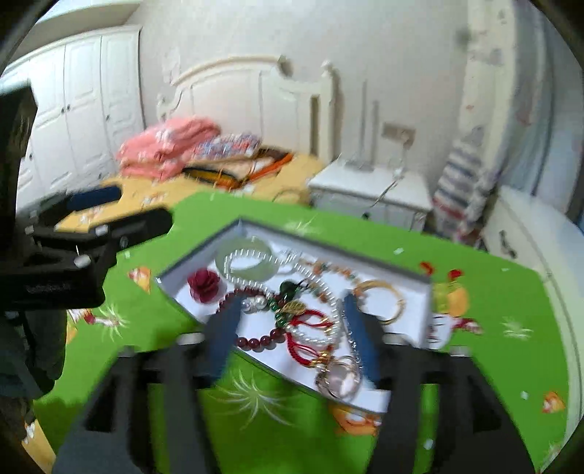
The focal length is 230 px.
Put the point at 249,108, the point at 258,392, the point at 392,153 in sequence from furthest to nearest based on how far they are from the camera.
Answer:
the point at 249,108, the point at 392,153, the point at 258,392

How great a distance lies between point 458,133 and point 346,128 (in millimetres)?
622

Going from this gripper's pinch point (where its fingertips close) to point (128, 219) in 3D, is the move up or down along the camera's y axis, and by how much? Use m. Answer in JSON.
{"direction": "up", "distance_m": 0.048}

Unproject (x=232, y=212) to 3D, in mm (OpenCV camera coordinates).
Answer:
(-121, -57, 429)

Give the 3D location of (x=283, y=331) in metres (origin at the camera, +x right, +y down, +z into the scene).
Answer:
(-0.011, 0.091, 0.214)

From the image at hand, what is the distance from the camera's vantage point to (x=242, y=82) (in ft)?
3.703

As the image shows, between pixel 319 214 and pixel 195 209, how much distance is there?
0.261m

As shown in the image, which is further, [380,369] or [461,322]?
[461,322]

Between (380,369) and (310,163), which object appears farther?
(310,163)

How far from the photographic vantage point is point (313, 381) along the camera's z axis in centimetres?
17.4

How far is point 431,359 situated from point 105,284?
0.412m

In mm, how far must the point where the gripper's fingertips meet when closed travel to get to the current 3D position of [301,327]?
108

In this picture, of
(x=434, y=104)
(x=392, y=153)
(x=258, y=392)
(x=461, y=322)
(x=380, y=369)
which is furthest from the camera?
(x=392, y=153)

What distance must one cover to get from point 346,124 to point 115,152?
2.114 metres

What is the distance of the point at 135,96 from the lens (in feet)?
4.936

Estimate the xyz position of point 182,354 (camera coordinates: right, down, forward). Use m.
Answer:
(-0.040, 0.040, 0.065)

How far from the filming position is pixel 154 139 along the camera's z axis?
107.8cm

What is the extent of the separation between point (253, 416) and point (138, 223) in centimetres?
17.5

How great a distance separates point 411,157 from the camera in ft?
3.396

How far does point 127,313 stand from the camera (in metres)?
0.229

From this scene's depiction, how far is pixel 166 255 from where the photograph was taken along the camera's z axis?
32.3cm

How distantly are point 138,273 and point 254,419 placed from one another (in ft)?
0.895

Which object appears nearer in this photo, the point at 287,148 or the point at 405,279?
the point at 405,279

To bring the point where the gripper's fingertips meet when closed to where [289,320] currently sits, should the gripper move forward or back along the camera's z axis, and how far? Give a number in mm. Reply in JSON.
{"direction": "forward", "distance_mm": 94}

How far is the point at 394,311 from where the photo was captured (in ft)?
0.755

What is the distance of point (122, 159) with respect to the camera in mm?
1211

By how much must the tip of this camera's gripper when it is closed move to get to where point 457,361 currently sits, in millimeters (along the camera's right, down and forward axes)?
(59, 8, -72)
